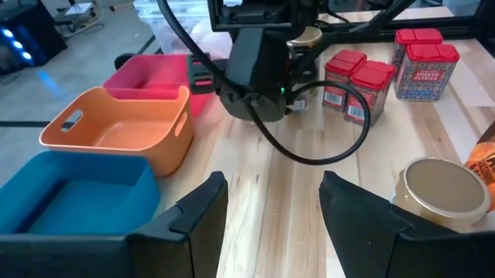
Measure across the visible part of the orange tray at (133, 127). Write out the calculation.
Real size ≈ 22.0 cm
Opposite edges: (42, 132), (192, 131)
Size in the image = √((192 − 42)² + (132 − 131)²) = 150 px
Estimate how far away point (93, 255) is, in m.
0.036
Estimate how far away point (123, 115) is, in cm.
47.1
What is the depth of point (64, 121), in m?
0.401
